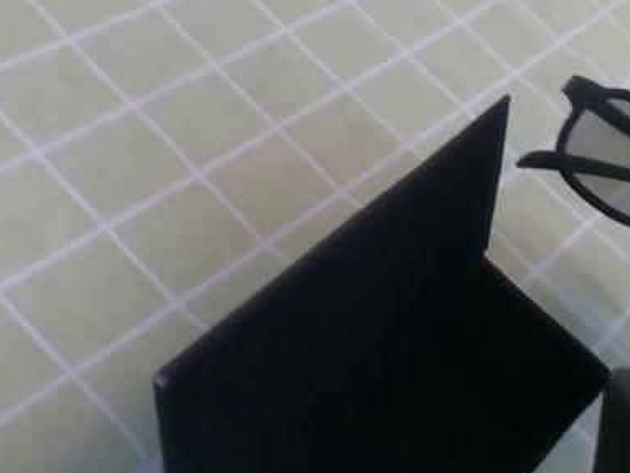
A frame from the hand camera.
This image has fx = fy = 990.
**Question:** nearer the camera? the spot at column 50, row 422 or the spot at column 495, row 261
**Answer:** spot at column 50, row 422

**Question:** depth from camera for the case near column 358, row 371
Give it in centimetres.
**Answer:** 33.1

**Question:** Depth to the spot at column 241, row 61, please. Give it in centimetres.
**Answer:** 43.6

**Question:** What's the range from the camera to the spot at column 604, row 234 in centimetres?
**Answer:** 45.5

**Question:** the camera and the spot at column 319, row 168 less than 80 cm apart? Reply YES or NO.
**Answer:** YES

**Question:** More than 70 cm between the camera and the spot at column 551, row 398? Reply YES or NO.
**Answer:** NO

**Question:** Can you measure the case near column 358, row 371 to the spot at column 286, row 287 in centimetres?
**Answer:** 7.8

